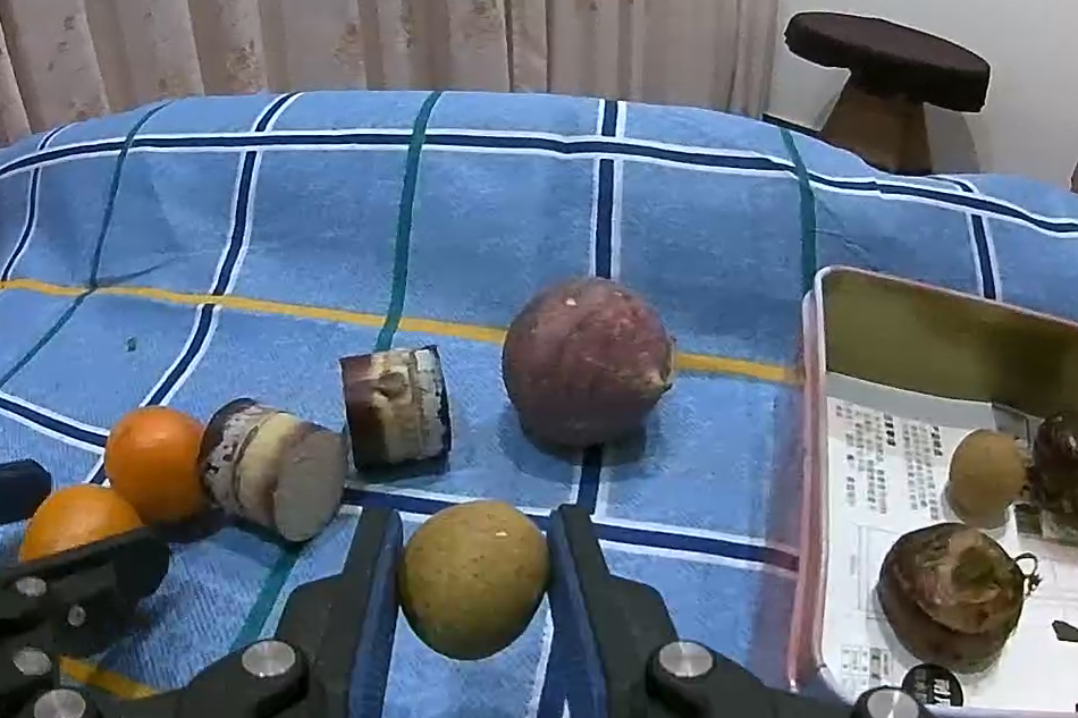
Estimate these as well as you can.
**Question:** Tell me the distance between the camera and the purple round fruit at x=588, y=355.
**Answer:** The distance between the camera and the purple round fruit at x=588, y=355 comes out to 19.0 centimetres.

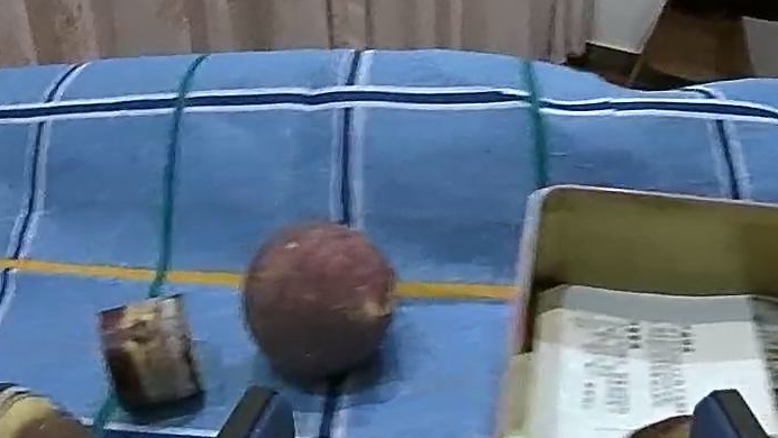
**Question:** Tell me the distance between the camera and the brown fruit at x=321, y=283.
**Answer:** The distance between the camera and the brown fruit at x=321, y=283 comes out to 20.2 centimetres.

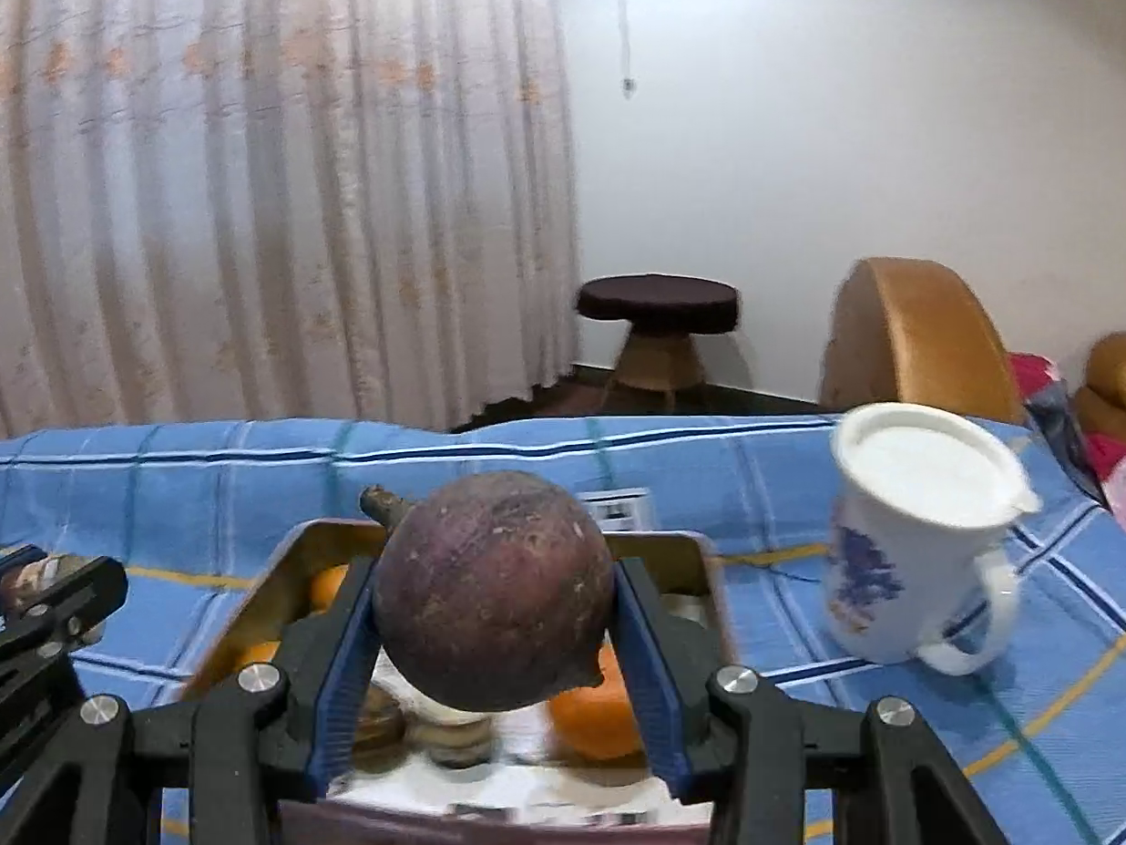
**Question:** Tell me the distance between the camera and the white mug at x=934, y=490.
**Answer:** The distance between the camera and the white mug at x=934, y=490 comes out to 17.2 centimetres.

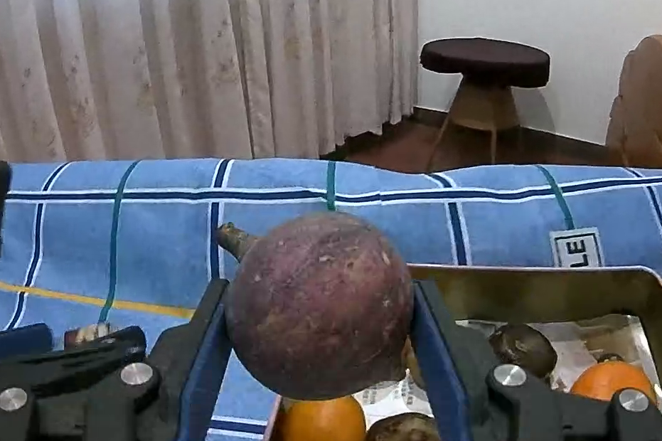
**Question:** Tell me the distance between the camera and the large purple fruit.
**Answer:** The distance between the camera and the large purple fruit comes out to 9.6 centimetres.

